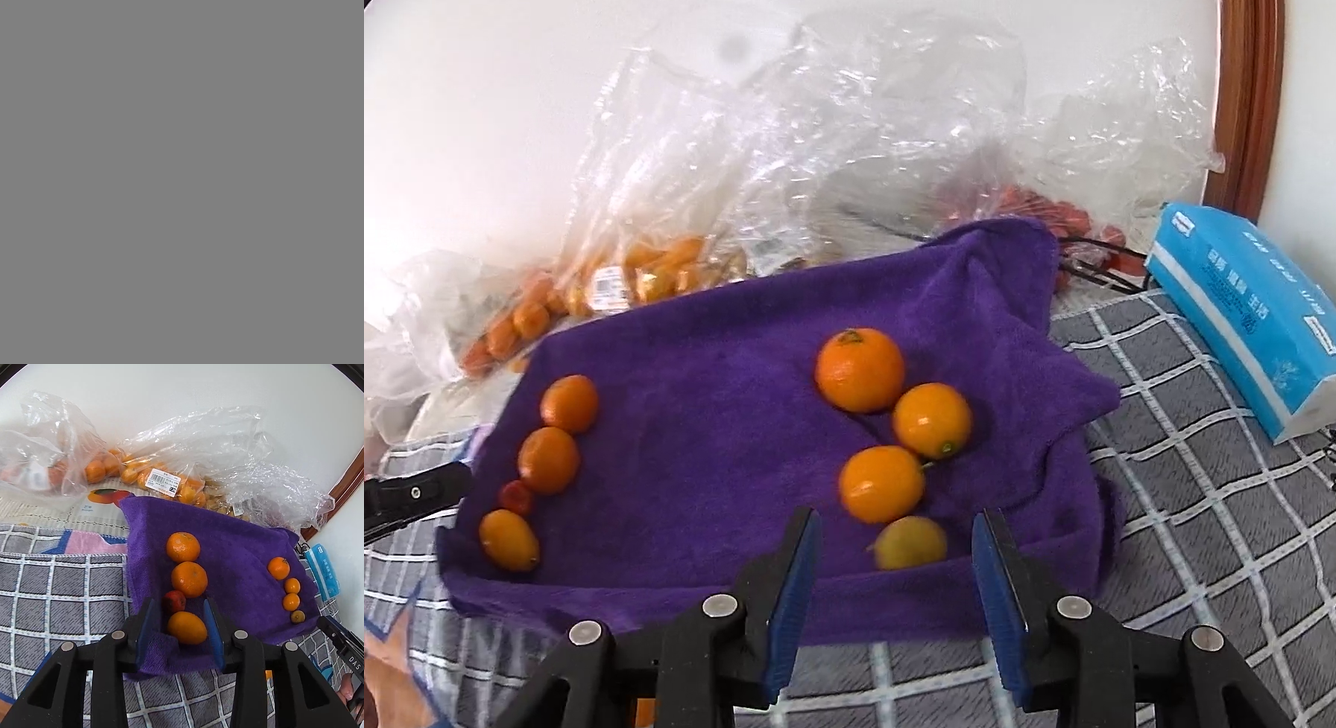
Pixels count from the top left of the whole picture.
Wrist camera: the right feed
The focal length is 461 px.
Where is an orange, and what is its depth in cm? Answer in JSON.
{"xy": [859, 370], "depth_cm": 21.8}
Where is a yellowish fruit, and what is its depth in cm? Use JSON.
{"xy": [911, 543], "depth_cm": 16.2}
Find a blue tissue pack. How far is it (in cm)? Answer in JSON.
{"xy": [1254, 314], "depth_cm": 18.8}
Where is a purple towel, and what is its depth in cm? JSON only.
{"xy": [709, 418], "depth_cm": 24.7}
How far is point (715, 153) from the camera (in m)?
0.310
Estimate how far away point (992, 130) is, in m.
0.235
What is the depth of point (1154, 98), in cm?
27.0
